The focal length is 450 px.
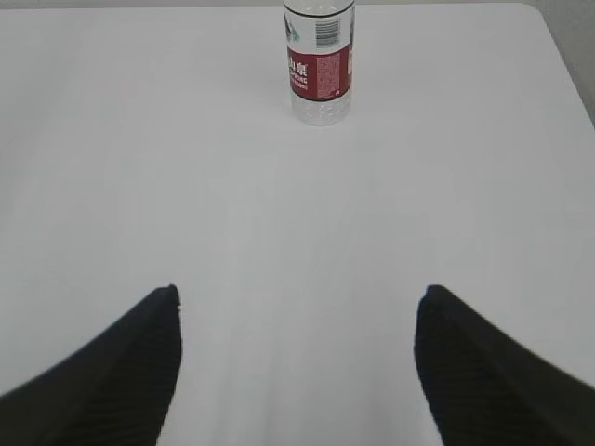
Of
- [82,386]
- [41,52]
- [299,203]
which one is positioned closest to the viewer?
[82,386]

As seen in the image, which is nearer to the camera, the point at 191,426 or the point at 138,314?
the point at 138,314

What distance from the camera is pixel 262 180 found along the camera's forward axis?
0.439 meters

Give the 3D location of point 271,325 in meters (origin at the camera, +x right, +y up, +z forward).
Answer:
(-0.022, -0.091, 0.347)

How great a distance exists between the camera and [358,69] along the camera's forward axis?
538mm

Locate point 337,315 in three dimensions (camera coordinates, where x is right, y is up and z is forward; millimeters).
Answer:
(29, -84, 350)

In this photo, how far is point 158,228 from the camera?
408 mm

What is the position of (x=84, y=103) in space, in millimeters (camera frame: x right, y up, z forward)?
(-243, 116, 519)

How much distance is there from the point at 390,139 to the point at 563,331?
0.748ft

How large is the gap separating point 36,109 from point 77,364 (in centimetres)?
52.3

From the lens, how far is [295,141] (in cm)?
47.3

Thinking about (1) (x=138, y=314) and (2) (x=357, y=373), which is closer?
(1) (x=138, y=314)

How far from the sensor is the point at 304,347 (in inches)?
13.19

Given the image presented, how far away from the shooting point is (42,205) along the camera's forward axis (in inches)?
16.93

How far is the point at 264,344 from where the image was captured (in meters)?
0.338

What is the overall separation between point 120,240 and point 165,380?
0.324 meters

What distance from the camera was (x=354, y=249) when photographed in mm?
385

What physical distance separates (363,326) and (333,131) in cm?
21.7

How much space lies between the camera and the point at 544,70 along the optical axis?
0.518 m

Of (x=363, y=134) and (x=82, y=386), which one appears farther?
(x=363, y=134)

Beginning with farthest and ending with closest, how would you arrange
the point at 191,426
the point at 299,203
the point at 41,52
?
1. the point at 41,52
2. the point at 299,203
3. the point at 191,426

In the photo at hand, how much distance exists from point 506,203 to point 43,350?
0.395 meters

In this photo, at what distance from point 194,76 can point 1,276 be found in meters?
0.293
